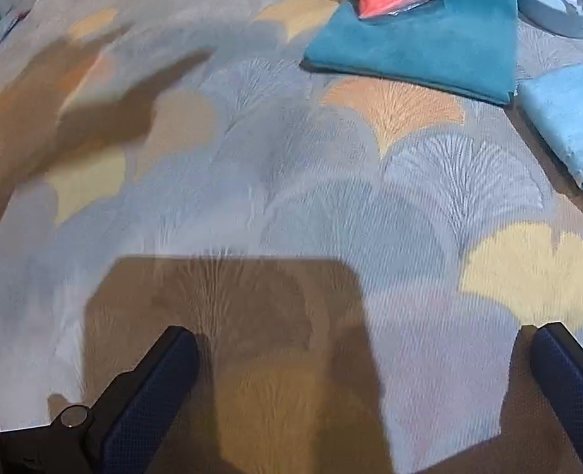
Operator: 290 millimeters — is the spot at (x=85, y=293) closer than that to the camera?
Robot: yes
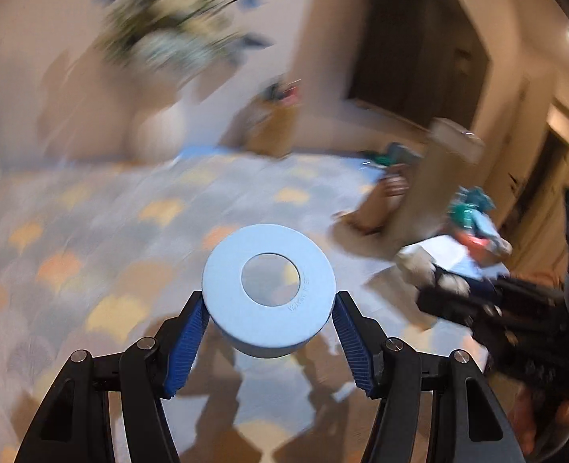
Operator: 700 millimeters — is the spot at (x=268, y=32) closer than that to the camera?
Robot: yes
